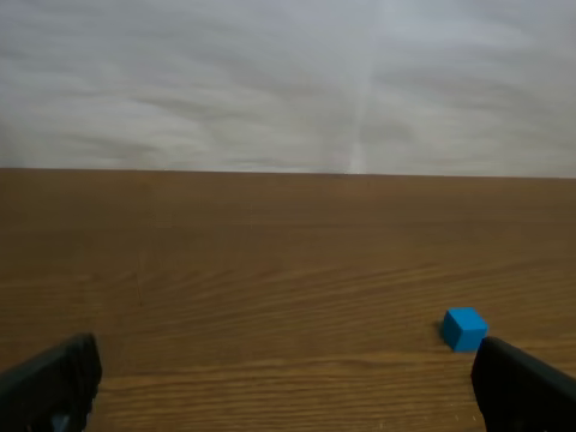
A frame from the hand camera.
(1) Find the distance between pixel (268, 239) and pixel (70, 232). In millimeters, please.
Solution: The distance is about 231 mm.
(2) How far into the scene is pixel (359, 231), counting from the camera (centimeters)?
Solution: Its depth is about 51.7 cm.
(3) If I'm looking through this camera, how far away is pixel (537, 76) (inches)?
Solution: I'd estimate 25.9 in.
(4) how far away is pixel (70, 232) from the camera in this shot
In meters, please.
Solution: Maybe 0.445 m.
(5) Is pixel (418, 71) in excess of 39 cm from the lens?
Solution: yes
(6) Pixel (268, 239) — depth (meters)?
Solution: It's roughly 0.475 m from the lens.
